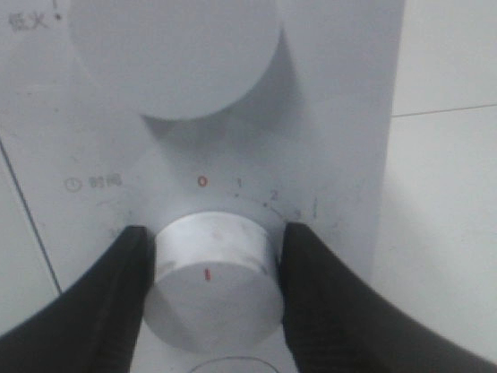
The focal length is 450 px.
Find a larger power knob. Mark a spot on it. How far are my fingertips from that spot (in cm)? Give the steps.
Where the fingertips would meet: pixel (211, 256), depth ≈ 12.0 cm
Larger power knob: pixel (173, 28), depth ≈ 7.8 cm
Forward = object depth - fingertip depth = 7.8 - 12.0 = -4.2 cm
Right of the fingertips ≈ -0.7 cm
Down from the fingertips ≈ -5.1 cm
Total distance = sqrt(forward^2 + right^2 + down^2) = sqrt((-4.2)^2 + (-0.7)^2 + (-5.1)^2) = 6.6 cm
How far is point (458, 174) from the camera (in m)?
0.33
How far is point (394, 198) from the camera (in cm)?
31.4
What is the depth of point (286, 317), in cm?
11.1
